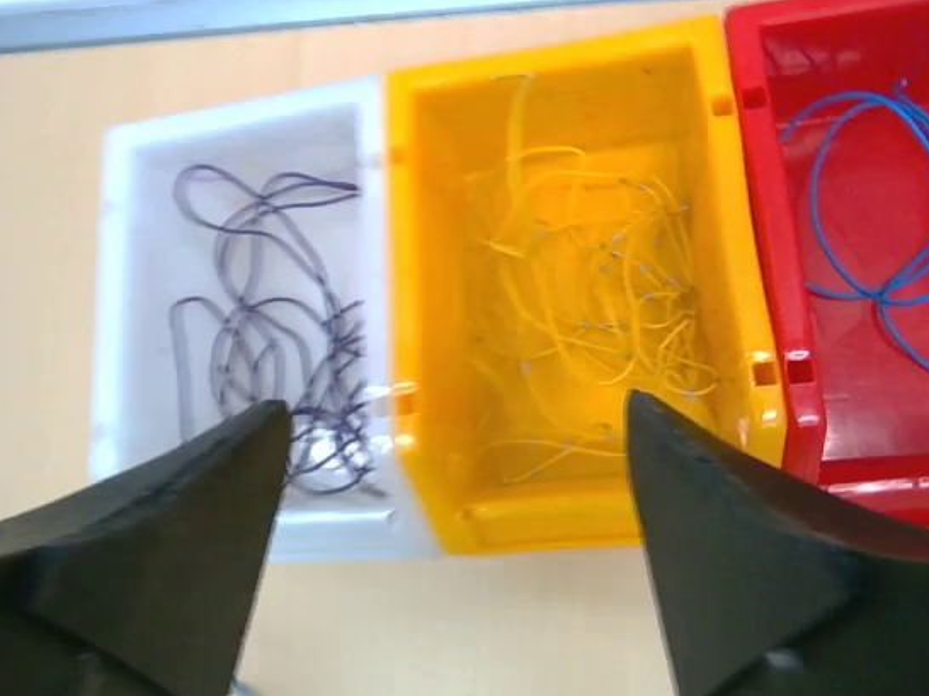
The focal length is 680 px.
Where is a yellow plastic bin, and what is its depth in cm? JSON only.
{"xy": [443, 184], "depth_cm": 26.3}
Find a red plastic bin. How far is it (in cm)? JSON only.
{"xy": [860, 397], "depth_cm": 25.8}
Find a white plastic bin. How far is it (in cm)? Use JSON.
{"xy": [128, 286], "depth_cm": 25.3}
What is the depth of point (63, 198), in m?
0.366
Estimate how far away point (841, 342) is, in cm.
26.3
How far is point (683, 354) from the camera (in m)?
0.271
